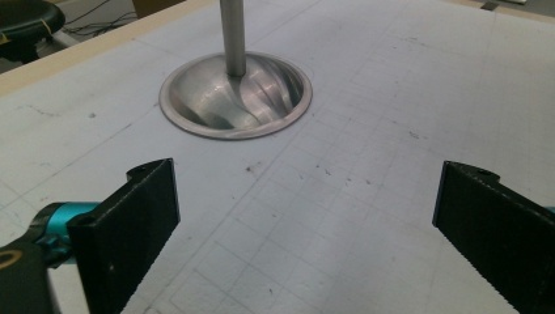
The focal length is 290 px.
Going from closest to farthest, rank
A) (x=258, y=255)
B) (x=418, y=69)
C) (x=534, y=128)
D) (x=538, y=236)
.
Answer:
(x=538, y=236) → (x=258, y=255) → (x=534, y=128) → (x=418, y=69)

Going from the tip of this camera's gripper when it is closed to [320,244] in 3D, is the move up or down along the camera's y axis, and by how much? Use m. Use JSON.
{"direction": "down", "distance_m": 0.047}

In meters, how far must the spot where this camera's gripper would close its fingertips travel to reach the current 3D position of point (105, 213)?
0.070

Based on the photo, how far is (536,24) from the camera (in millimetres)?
454

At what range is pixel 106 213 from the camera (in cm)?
6.4

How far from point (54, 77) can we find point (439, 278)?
0.383 meters

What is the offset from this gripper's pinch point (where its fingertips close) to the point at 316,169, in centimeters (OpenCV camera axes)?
(2.0, 0.2, 10.8)

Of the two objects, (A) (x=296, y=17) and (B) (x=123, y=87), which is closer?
(B) (x=123, y=87)

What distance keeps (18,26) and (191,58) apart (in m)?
0.856

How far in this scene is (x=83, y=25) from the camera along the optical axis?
159.2cm

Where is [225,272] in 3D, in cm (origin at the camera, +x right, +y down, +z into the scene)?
(-3.0, 6.7, 16.3)

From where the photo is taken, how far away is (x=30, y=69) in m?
0.309

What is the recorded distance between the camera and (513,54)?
37.9 cm

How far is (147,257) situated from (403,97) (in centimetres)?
29.0

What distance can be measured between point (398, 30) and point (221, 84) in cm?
29.6

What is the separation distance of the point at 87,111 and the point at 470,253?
0.297 m

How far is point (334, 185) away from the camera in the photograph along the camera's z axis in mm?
211

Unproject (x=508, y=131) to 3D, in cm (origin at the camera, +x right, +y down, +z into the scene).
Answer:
(21.7, -2.4, 26.5)

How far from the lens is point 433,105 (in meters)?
0.289

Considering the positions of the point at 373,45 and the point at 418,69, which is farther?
the point at 373,45

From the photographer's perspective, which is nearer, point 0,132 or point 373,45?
point 0,132

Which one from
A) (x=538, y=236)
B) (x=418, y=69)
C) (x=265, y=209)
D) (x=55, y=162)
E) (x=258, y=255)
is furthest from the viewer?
(x=418, y=69)

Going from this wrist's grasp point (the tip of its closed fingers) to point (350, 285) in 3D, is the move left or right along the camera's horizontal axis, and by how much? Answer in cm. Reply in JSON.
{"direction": "right", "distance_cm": 3.2}

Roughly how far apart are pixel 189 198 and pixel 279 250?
7.3 cm

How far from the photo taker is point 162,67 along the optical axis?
12.41 inches

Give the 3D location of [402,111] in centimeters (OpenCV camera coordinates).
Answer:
(12.3, -4.5, 27.9)

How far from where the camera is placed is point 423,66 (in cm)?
34.8
